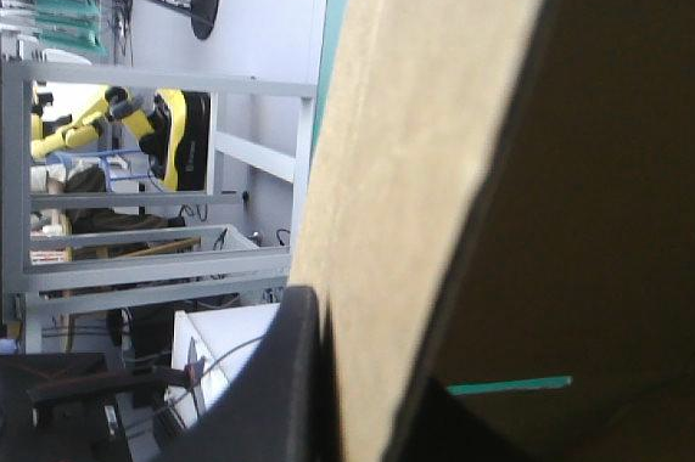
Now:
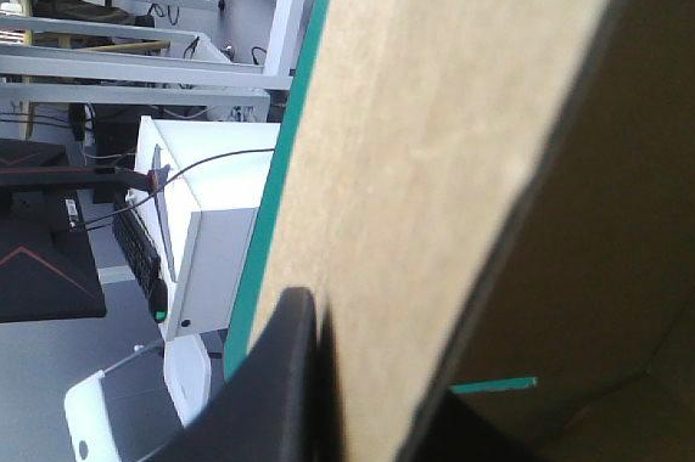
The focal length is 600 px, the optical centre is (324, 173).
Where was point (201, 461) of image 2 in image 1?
on the gripper
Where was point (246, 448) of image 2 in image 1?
on the gripper
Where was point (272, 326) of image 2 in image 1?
on the gripper
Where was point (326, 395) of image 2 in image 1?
on the gripper
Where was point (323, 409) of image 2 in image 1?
on the gripper
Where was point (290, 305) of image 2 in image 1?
on the gripper
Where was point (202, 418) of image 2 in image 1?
on the gripper
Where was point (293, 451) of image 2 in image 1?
on the gripper
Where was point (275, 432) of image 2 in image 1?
on the gripper
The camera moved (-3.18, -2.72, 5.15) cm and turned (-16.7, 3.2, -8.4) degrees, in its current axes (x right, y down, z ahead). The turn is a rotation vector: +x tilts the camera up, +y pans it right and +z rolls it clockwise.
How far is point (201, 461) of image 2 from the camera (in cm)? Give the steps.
Match in image 1: it moves with the camera, so can't triangulate
Depth by eye ≈ 6.4 cm
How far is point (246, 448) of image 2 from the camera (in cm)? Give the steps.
Match in image 1: it moves with the camera, so can't triangulate
Depth by eye ≈ 6.7 cm
